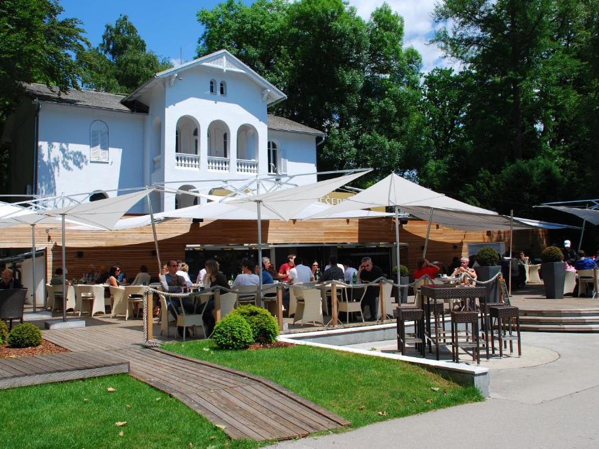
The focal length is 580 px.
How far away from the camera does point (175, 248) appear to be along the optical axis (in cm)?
1849

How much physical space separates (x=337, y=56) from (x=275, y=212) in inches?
1006

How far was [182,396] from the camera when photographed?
19.8 feet

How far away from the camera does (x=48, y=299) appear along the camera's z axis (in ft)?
50.0

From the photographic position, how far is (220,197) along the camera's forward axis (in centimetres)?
1424

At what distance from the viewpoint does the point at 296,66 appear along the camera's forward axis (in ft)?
120

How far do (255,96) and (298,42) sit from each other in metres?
9.30

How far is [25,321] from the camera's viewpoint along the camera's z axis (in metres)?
12.6

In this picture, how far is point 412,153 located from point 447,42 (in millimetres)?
6999

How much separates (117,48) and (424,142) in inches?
1204

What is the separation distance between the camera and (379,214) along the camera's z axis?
17.6 m

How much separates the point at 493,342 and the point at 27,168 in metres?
24.5

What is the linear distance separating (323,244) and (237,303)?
420 inches

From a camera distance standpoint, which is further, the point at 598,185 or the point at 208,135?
the point at 208,135

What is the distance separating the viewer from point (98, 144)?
86.7 ft

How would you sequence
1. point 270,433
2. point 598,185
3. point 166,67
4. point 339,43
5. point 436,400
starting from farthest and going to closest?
point 166,67 > point 339,43 > point 598,185 > point 436,400 > point 270,433

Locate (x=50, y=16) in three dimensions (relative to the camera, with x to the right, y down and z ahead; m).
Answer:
(-11.36, -9.48, 26.39)

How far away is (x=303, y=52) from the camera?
36.0 metres

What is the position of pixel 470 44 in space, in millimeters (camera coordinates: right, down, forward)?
(10104, -10648, 34521)

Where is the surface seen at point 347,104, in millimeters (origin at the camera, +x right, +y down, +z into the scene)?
(3000, -7524, 36546)

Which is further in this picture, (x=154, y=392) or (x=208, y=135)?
(x=208, y=135)

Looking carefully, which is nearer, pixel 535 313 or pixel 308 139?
pixel 535 313

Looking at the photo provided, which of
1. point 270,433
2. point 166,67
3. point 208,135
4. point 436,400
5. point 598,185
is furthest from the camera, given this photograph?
point 166,67
